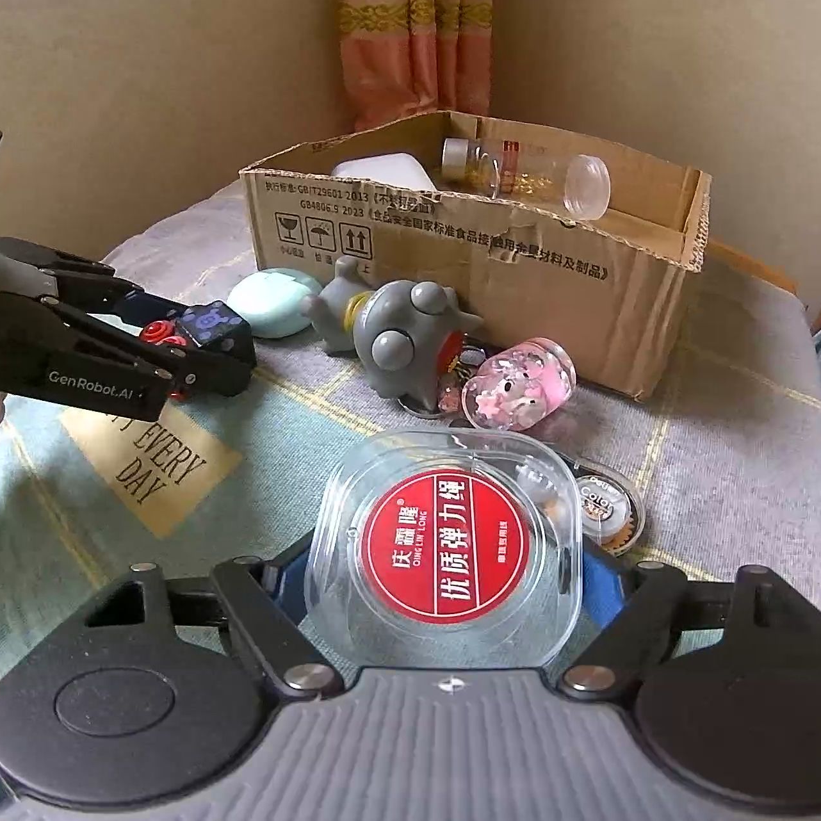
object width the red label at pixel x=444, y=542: 4 cm
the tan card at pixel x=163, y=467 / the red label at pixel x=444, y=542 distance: 15 cm
